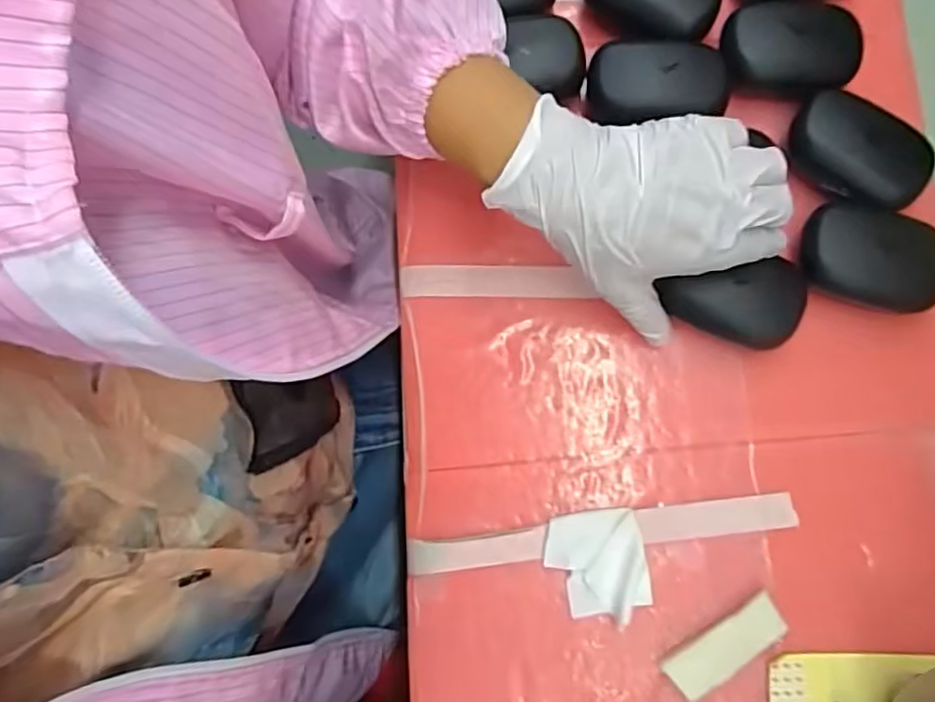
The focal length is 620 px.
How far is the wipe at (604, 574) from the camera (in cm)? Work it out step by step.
Edge pixels: (620, 508), (620, 627)
True size: about 6.6 cm
Size in pixels = 627 - 508 = 119 px
Distance = focal length * true size / size in pixels = 620 * 6.6 / 119 = 34.4 cm
